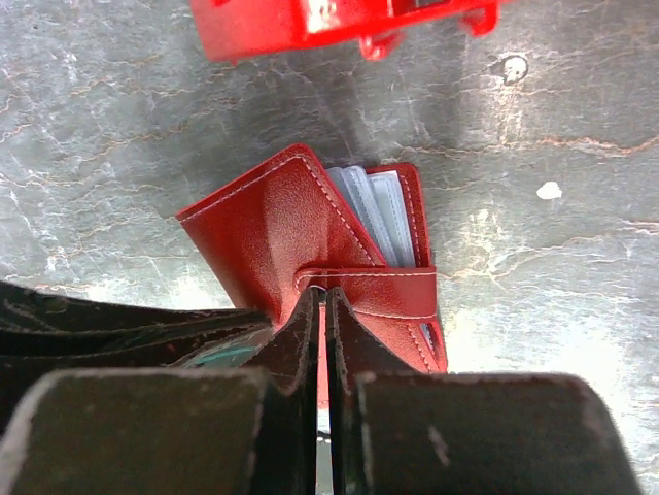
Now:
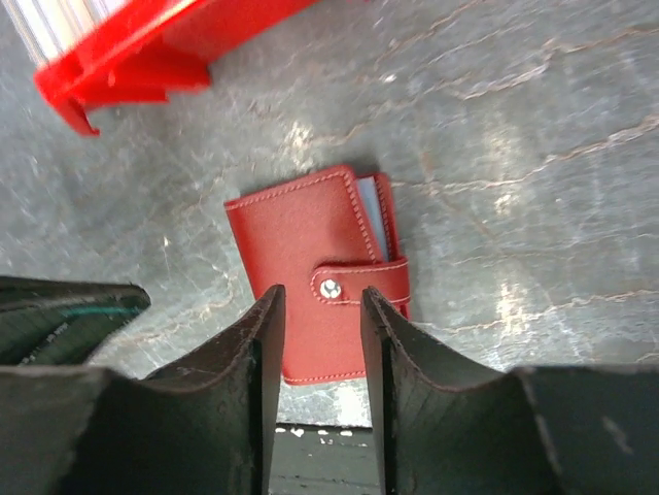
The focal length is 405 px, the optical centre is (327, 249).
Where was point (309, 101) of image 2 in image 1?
[600, 79]
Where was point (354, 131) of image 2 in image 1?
[650, 143]
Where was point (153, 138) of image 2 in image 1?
[299, 72]
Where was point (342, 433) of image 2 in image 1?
hidden
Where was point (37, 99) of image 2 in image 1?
out of view
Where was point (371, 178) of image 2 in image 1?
moved
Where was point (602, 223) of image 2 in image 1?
out of view
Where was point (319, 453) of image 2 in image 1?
hidden
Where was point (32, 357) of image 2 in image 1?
hidden
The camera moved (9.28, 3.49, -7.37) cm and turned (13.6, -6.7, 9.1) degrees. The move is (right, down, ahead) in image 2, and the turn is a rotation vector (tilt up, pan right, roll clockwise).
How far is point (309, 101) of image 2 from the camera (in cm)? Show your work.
Same point in image 1: (600, 79)
Lens distortion: small
With the camera's turn undone = (600, 79) rotated by (-13.6, 6.7, -9.1) degrees = (624, 131)
Disparity in x = 624 - 309 = 315 px
Pixels from centre = 624 - 327 = 297 px
Depth = (focal length * move right - pixels from centre * move ahead) / disparity = (405 * 9.28 - 297 * (-7.37)) / 315 = (3758.4 - (-2188.89)) / 315 = 5947.29 / 315 = 18.9 cm
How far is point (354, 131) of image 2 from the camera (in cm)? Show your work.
Same point in image 1: (650, 143)
Lens distortion: small
With the camera's turn undone = (650, 143) rotated by (-13.6, 6.7, -9.1) degrees = (701, 180)
Disparity in x = 701 - 354 = 347 px
Pixels from centre = 701 - 327 = 374 px
Depth = (focal length * move right - pixels from centre * move ahead) / disparity = (405 * 9.28 - 374 * (-7.37)) / 347 = (3758.4 - (-2756.38)) / 347 = 6514.78 / 347 = 18.8 cm
